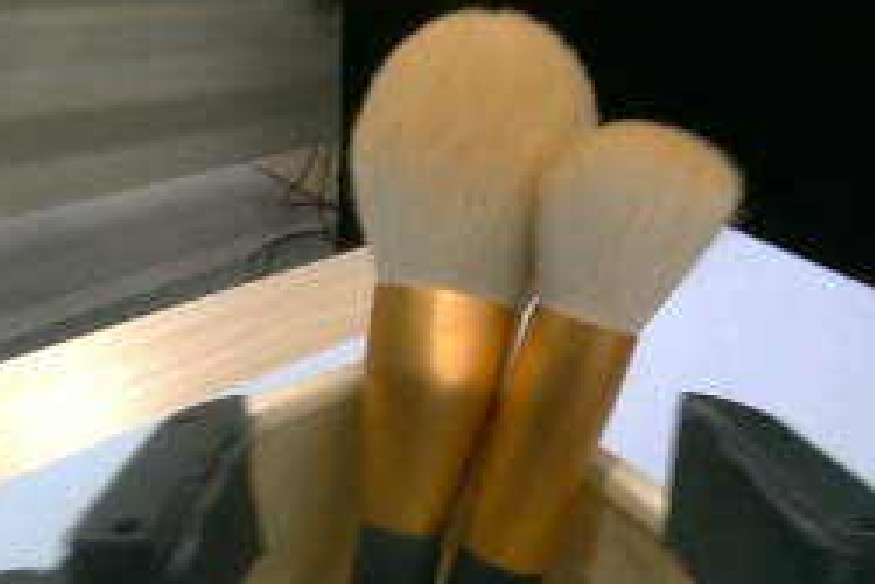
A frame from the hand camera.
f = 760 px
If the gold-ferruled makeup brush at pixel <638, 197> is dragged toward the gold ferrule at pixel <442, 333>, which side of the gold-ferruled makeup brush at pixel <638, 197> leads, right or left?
Left.
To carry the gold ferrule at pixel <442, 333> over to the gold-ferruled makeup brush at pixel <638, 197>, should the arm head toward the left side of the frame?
No.
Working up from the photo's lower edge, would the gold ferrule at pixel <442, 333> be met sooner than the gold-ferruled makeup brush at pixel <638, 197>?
Yes.
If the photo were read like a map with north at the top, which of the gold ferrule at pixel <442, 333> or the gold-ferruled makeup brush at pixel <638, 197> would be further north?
The gold-ferruled makeup brush.
